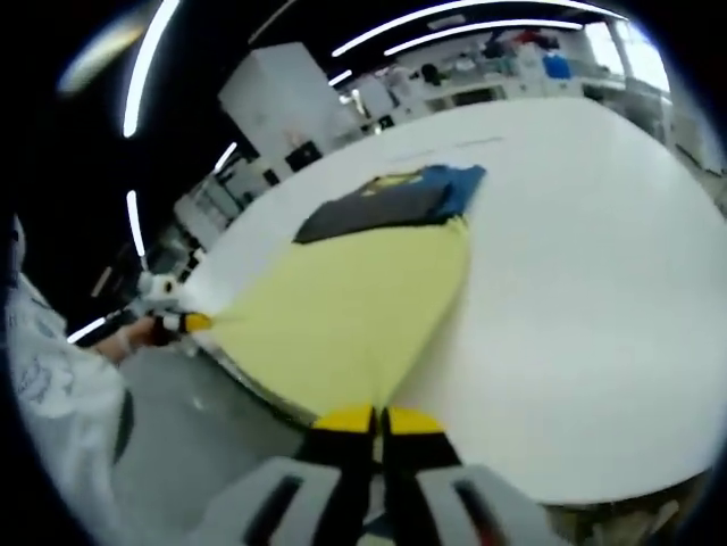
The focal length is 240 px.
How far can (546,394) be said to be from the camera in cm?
11.5

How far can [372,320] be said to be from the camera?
0.688 feet

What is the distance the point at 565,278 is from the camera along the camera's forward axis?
0.505ft

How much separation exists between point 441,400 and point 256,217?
118.0 cm

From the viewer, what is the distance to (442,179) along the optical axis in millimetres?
345

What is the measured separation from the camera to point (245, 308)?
353mm

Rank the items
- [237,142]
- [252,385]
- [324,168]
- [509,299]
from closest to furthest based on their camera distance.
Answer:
[509,299] → [252,385] → [324,168] → [237,142]

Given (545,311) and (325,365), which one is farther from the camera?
(325,365)

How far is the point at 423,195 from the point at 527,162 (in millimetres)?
192

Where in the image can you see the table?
(592, 262)

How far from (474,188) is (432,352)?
0.809 ft

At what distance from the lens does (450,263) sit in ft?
0.728

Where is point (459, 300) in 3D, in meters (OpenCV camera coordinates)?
(0.074, 0.006, 0.197)

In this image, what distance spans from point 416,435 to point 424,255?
0.633 ft

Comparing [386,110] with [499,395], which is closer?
[499,395]

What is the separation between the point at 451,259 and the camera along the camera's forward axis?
225mm

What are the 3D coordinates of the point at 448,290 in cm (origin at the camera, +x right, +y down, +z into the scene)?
(6.3, -0.3, 19.8)

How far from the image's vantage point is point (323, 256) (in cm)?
35.1
